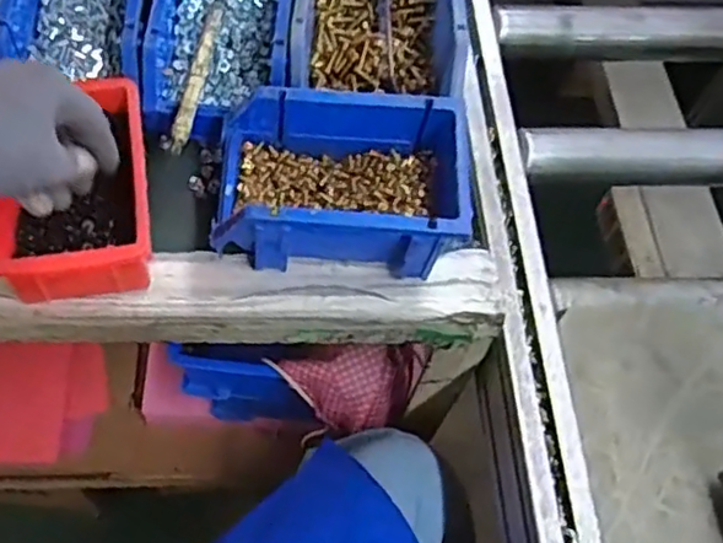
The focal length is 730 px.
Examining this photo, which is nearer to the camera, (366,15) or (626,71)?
(366,15)

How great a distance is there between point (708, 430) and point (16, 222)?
47.4 cm

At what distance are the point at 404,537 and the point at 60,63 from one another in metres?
0.43

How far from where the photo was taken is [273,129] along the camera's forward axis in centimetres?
51.0

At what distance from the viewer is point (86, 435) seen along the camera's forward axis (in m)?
0.78

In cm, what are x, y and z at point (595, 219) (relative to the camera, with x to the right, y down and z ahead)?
(28.9, -6.4, 94.6)

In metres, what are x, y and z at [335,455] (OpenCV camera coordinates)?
(-0.021, 0.140, 0.554)

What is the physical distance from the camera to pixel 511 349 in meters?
0.51

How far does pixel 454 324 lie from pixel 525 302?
73 mm

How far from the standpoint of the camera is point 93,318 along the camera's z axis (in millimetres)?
465

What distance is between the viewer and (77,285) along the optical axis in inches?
17.67

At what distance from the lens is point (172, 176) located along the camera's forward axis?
0.52 meters

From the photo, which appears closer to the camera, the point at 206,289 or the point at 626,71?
the point at 206,289

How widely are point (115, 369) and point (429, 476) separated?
434 mm

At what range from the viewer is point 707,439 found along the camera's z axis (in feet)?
1.65

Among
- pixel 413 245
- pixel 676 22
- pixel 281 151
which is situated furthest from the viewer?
pixel 676 22

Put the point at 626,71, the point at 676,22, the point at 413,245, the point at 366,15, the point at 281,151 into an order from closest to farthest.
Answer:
the point at 413,245, the point at 281,151, the point at 366,15, the point at 676,22, the point at 626,71

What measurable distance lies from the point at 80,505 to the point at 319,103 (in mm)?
871

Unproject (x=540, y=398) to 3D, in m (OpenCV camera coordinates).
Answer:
(0.120, 0.086, 0.505)

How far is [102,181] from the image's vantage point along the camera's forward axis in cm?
46.6

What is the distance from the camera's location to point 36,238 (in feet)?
1.53

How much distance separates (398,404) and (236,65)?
321 millimetres

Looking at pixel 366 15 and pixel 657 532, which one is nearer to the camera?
pixel 657 532
